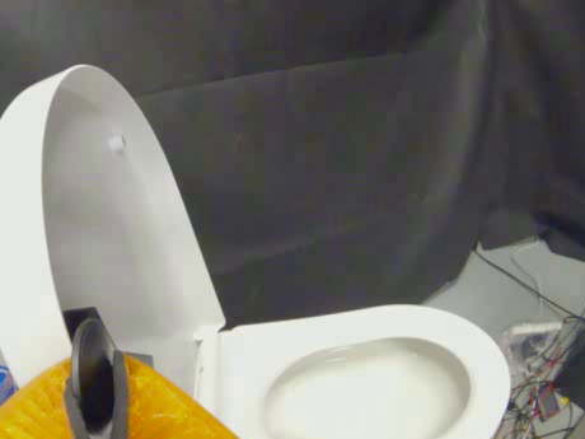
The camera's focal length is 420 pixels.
Straight-line distance, the spot at pixel (333, 405) to the spot at pixel (410, 222) (centimeters)? Roughly is fine. Number only.
Answer:
60
Identify the one closer to the camera: the spot at pixel (345, 215) or the spot at pixel (323, 370).
Answer:
spot at pixel (323, 370)
Work out how far the spot at pixel (422, 234) is from the camera's viewpoint. Use centimeters. Roughly is fine. Number only.
Answer:
105
Quick sanity check: the spot at pixel (333, 405) more than 20cm out from the camera? Yes or no?
Answer:
Yes.
